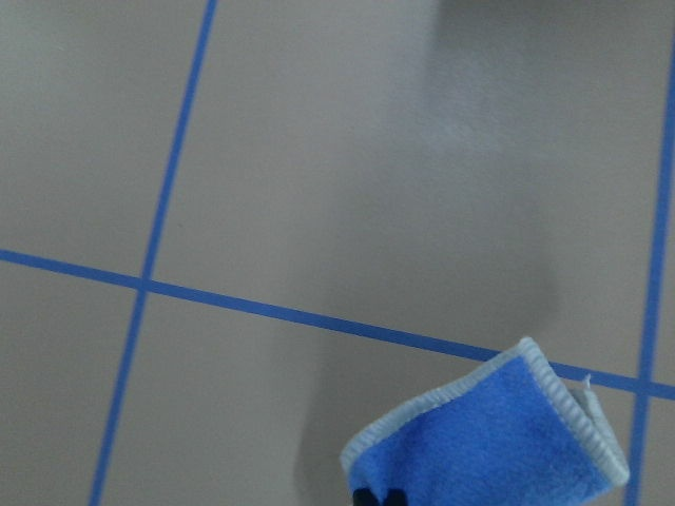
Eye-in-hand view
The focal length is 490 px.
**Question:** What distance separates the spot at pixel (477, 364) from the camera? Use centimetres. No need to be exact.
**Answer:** Its depth is about 38 cm.

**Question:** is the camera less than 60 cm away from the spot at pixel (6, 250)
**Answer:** Yes

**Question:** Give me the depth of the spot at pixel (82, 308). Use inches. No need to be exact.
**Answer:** I'd say 17 in.

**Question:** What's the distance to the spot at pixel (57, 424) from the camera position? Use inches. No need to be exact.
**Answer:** Roughly 17 in from the viewpoint.

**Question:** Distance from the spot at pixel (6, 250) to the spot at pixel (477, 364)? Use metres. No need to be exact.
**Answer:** Roughly 0.44 m.

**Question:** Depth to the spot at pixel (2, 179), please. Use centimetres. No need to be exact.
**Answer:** 47 cm, roughly.

